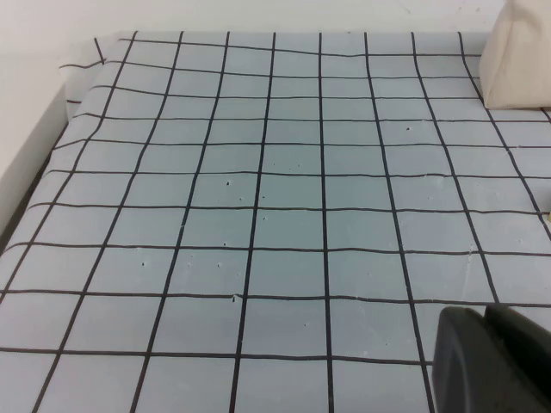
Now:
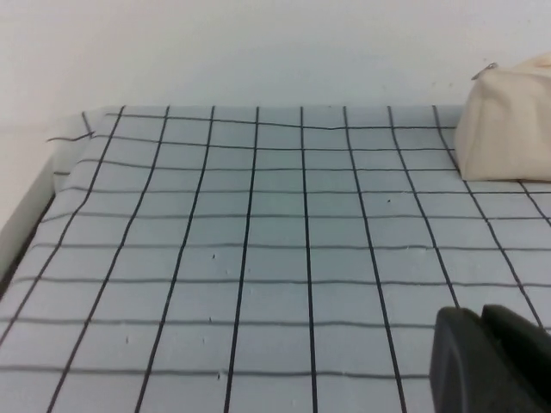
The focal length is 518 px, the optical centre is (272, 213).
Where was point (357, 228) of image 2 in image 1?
[374, 156]
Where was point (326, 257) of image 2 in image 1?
[342, 185]
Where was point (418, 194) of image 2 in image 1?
[439, 122]
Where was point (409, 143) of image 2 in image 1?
[431, 71]
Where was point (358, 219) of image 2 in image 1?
[375, 147]
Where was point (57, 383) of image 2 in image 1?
[76, 301]
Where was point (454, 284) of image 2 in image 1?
[471, 211]
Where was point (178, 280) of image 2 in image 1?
[192, 207]
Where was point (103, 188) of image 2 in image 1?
[116, 114]
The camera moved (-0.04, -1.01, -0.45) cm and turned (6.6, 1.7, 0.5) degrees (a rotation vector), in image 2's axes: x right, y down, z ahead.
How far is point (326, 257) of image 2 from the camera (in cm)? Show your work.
Same point in image 1: (342, 185)
Lens distortion: small
Corrected for the turn = (342, 185) rotated by (-6.6, -1.7, -0.5) degrees = (326, 244)
Parallax in y = 244 - 257 = -13 px
Pixels from centre = 244 - 213 = 31 px
Depth = (focal length × move down - pixels from centre × move ahead) / parallax = (518 × (-1.01) - 31 × (-0.45)) / (-13) = (-523.18 - (-13.95)) / (-13) = -509.23 / (-13) = 39.2 cm
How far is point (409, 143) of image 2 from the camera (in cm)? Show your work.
Same point in image 1: (431, 71)
Lens distortion: small
Corrected for the turn = (431, 71) rotated by (-6.6, -1.7, -0.5) degrees = (410, 133)
Parallax in y = 133 - 143 = -10 px
Pixels from centre = 133 - 213 = -80 px
Depth = (focal length × move down - pixels from centre × move ahead) / parallax = (518 × (-1.01) - (-80) × (-0.45)) / (-10) = (-523.18 - 36) / (-10) = -559.18 / (-10) = 55.9 cm
